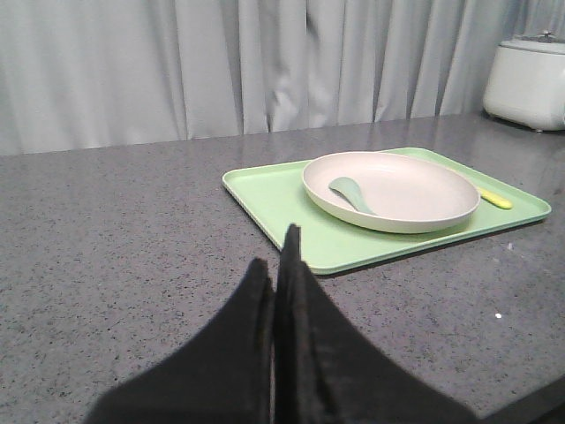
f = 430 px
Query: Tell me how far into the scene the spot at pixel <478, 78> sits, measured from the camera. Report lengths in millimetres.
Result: 1050 mm
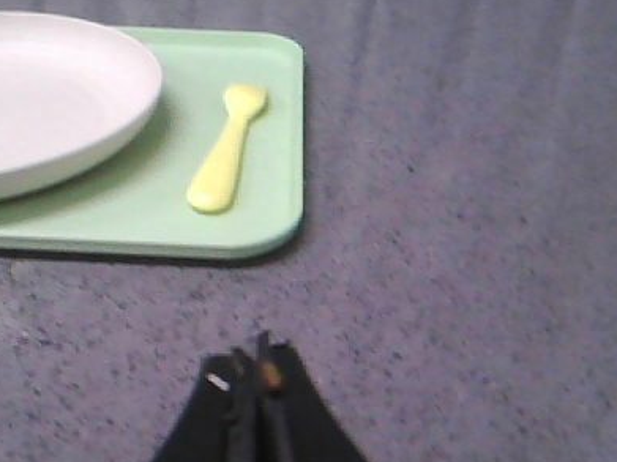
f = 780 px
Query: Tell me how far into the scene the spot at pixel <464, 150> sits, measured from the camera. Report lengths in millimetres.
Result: 452 mm
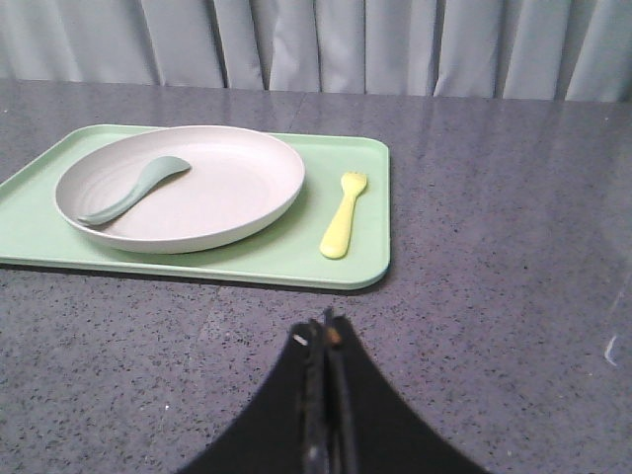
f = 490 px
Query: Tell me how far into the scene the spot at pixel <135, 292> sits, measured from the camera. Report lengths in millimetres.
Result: 370 mm
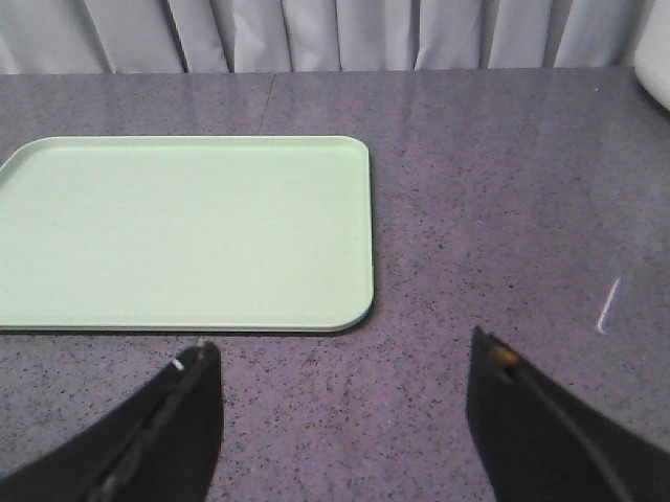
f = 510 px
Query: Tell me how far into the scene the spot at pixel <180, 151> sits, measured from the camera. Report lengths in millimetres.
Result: 564 mm
